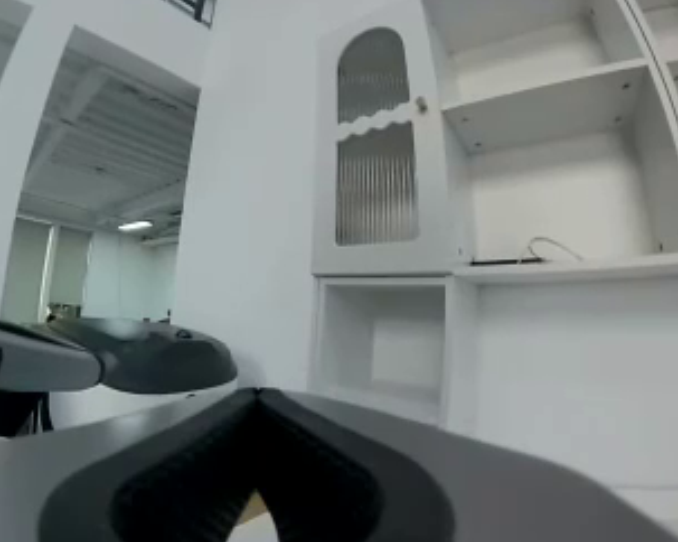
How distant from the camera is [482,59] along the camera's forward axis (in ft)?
2.663

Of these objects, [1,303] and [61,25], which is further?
[61,25]

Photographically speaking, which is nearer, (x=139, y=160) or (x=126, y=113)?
(x=126, y=113)

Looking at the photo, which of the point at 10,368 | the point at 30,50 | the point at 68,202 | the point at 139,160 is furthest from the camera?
the point at 68,202

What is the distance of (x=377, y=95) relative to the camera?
0.704 meters

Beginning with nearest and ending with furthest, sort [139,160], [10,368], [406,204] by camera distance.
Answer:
1. [10,368]
2. [406,204]
3. [139,160]

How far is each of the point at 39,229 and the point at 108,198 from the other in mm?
2217

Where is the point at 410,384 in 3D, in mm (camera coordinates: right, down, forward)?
(185, 286, 867)

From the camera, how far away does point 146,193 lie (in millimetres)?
4044

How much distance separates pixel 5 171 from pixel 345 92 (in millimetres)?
1281

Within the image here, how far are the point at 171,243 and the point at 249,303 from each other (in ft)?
17.942

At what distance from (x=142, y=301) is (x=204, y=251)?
554.1 cm

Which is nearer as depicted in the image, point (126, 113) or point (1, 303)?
point (1, 303)

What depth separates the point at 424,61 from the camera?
2.111 feet

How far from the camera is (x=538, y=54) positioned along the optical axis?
2.410ft

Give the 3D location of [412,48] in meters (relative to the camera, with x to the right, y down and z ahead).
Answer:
(0.179, -0.477, 0.659)

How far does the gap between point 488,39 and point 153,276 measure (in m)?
6.627

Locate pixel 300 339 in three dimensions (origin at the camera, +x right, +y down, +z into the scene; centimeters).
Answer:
(-11.5, 21.5, 106.1)

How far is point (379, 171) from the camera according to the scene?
685 mm

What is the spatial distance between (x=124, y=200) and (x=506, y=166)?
5.058 meters

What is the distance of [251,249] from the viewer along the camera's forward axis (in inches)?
48.70

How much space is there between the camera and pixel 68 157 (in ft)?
9.301

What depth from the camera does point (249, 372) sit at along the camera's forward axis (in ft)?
3.828
